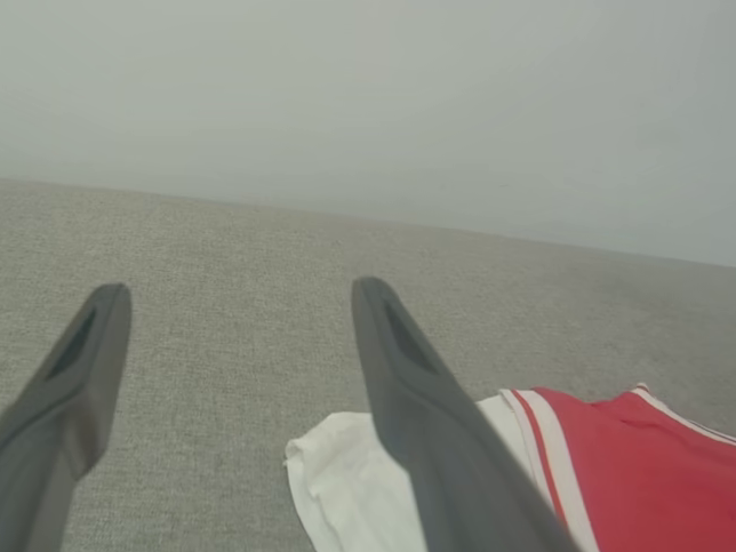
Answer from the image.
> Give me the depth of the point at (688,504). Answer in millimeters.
267 millimeters
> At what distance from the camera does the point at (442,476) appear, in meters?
0.071 meters
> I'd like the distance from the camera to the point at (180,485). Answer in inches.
8.4 inches
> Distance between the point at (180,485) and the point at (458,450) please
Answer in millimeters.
176 millimeters
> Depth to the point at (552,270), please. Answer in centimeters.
46.3 centimeters
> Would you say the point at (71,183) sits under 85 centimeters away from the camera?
yes
